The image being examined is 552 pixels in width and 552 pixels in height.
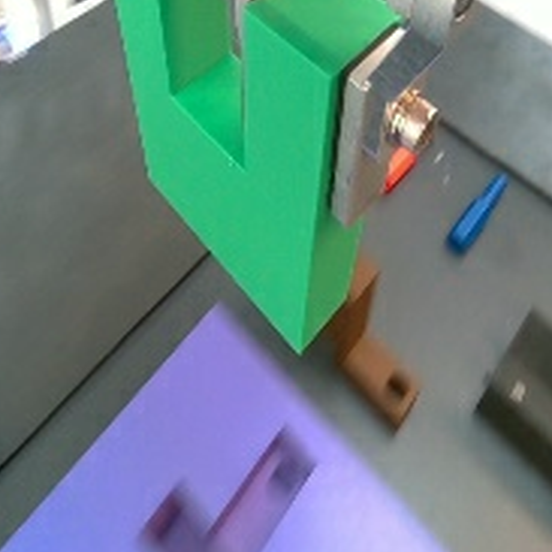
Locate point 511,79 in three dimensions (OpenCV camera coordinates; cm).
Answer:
(28.0, -17.5, 54.7)

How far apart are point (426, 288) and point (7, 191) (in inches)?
15.52

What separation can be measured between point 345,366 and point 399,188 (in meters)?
0.200

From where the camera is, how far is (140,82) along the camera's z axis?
19.6cm

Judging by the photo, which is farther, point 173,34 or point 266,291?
point 266,291

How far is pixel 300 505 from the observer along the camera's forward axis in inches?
13.35

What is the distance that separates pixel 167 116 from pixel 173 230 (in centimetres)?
28.7

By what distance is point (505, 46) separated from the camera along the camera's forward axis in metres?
0.545

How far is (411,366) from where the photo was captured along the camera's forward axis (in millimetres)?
447

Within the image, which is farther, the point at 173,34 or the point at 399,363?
the point at 399,363

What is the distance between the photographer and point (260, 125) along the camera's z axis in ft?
0.471

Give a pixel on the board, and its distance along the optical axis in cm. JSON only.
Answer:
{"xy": [218, 499], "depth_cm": 34.0}

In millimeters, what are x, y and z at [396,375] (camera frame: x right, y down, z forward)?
(105, 65, 412)

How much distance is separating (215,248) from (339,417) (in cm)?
25.0

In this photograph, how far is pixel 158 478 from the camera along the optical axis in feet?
1.135

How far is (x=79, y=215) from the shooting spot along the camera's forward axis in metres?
0.420

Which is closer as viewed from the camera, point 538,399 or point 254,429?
point 254,429

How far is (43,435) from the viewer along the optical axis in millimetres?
415
